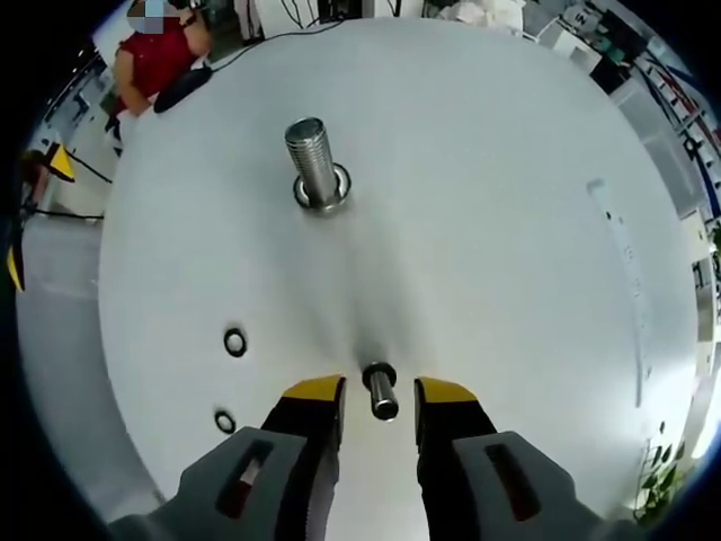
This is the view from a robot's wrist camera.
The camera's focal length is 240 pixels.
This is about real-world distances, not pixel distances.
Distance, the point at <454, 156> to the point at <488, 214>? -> 5.5 cm
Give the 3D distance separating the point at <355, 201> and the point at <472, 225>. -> 8.3 cm
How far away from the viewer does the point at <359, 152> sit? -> 16.5 cm
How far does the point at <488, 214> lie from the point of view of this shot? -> 15.5 cm
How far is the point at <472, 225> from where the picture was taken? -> 15.3 cm
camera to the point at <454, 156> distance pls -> 16.6 cm
